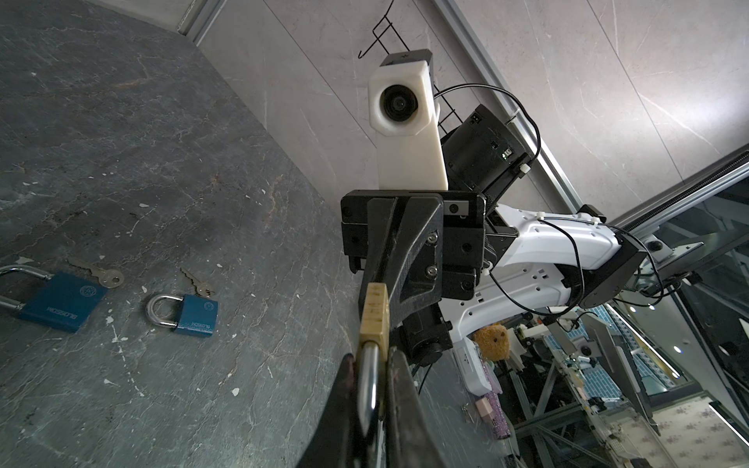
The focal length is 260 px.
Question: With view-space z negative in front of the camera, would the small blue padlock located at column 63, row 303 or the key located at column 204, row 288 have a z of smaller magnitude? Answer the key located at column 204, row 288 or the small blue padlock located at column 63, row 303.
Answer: the small blue padlock

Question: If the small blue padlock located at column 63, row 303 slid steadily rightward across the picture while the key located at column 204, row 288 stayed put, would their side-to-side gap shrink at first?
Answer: yes

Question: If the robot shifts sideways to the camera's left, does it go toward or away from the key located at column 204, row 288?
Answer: toward

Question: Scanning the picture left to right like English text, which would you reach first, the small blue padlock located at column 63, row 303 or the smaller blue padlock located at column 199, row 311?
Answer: the small blue padlock

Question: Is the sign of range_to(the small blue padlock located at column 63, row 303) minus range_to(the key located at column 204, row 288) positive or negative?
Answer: negative

